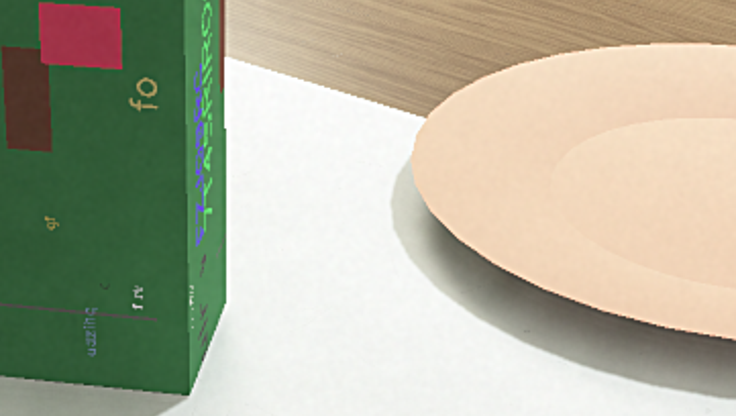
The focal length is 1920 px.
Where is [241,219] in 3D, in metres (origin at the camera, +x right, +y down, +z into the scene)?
(-0.048, 0.004, 0.735)

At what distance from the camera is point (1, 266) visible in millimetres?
610

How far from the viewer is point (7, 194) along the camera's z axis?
23.55 inches

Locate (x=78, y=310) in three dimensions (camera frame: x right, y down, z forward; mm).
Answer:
(-93, 33, 614)

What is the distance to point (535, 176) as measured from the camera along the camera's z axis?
762 millimetres

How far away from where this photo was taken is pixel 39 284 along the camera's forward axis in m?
0.611

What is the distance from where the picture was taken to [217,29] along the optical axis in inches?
24.25

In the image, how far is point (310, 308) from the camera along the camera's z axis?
676 mm

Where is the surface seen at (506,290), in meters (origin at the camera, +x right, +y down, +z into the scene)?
(0.049, 0.029, 0.692)

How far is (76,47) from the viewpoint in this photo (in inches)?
22.52

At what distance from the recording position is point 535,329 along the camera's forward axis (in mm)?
669

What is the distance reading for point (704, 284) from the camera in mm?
692
